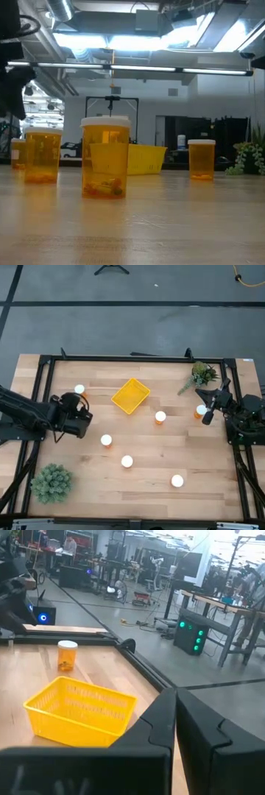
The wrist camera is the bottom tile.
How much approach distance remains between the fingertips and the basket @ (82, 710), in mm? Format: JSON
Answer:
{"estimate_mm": 284}
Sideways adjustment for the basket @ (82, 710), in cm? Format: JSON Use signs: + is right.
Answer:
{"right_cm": -13.3}
